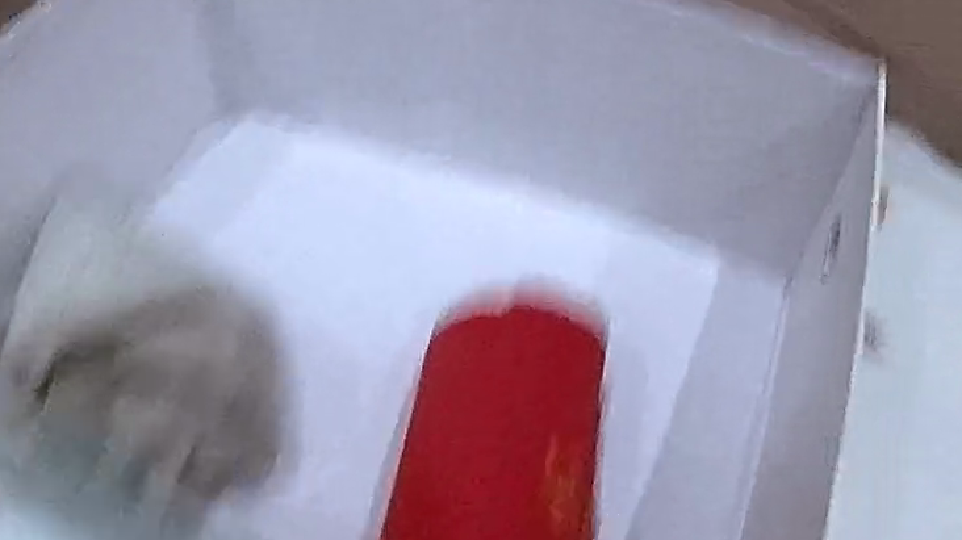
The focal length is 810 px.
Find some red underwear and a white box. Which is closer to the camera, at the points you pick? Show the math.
Red underwear: pixel (501, 464), depth ~ 22.6 cm
White box: pixel (836, 386), depth ~ 17.7 cm
Depths: 17.7 < 22.6
Answer: white box
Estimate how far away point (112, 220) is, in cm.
29.2
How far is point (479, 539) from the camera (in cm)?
21.4
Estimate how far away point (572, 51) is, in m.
0.278
